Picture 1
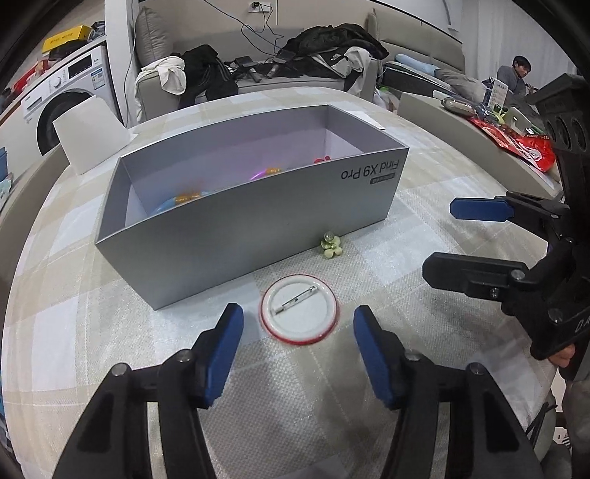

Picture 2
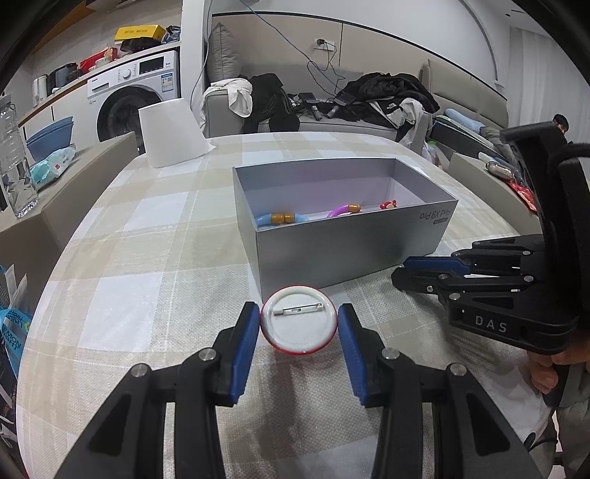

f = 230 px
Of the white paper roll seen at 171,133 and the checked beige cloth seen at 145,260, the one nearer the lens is the checked beige cloth.
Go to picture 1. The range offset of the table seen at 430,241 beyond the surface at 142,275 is 6.3 cm.
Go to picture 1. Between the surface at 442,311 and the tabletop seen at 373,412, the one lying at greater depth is the surface at 442,311.
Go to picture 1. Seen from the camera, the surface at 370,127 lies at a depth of 15.2 cm.
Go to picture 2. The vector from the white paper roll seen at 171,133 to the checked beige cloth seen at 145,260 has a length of 27.0 cm.
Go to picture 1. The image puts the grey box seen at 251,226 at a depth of 11.5 cm.
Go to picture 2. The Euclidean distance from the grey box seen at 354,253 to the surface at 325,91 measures 162.9 cm.
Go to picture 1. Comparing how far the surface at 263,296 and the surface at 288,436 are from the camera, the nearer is the surface at 288,436.
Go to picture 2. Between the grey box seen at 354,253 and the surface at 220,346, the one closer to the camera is the surface at 220,346.
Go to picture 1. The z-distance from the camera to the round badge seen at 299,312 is 12.2 cm.
